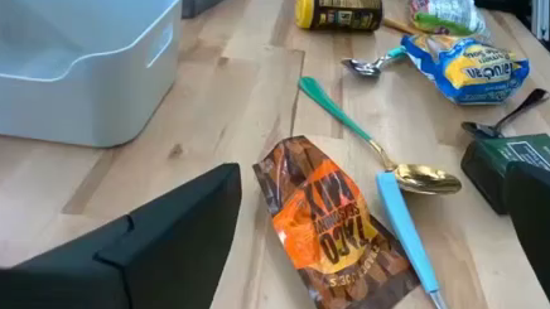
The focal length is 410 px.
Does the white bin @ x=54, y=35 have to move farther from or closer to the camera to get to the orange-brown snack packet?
closer
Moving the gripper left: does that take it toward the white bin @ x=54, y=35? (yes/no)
yes
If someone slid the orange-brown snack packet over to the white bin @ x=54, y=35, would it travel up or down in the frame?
up
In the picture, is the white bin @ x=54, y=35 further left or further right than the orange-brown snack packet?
left
